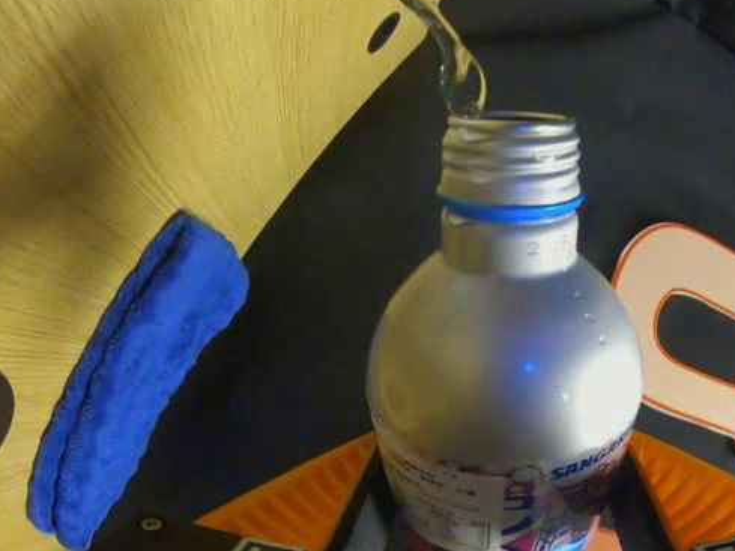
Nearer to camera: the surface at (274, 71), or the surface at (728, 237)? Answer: The surface at (274, 71).
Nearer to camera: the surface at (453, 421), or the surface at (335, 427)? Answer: The surface at (453, 421).
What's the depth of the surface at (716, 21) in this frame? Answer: Approximately 475 mm.
